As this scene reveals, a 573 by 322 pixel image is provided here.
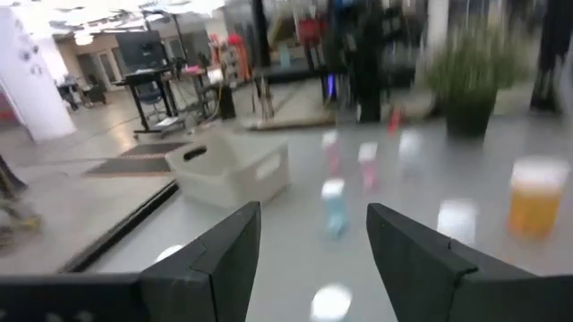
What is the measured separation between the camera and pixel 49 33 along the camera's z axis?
369.4 cm

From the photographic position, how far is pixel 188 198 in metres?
0.539

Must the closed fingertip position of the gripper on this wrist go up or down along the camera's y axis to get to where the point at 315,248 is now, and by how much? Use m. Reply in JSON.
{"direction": "down", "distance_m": 0.092}

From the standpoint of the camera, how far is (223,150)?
0.594m

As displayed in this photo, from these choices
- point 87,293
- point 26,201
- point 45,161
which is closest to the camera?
point 87,293

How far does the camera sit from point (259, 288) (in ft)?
1.097

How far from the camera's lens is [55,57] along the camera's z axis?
149.05 inches

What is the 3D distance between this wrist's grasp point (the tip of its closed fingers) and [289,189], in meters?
0.413

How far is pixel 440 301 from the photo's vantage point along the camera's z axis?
6.3 cm

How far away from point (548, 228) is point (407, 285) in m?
0.374

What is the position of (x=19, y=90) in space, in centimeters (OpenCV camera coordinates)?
(-329.1, -89.0, 350.2)

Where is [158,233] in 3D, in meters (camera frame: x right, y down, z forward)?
(-0.206, 0.110, 0.456)

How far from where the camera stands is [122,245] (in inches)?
17.70

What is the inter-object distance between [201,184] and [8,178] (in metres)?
3.085

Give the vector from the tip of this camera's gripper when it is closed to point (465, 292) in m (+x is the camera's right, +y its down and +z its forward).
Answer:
(0.024, 0.006, -0.054)

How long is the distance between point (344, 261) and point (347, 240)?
1.53 inches

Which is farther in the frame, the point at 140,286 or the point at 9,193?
the point at 9,193

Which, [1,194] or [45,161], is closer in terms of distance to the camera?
[1,194]

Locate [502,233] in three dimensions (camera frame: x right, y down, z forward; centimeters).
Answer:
(26.1, 8.5, 35.0)

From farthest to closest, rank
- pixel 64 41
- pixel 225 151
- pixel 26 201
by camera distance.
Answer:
1. pixel 64 41
2. pixel 26 201
3. pixel 225 151

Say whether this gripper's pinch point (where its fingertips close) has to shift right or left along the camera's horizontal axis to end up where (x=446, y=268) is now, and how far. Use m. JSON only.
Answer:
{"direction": "right", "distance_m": 0.023}

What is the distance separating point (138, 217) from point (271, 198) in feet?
0.764

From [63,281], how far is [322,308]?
0.907 ft

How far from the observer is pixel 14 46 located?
133.12 inches

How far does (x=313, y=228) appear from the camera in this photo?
41.8cm

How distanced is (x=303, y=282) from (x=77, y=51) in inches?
191.36

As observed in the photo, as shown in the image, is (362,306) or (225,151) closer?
(362,306)
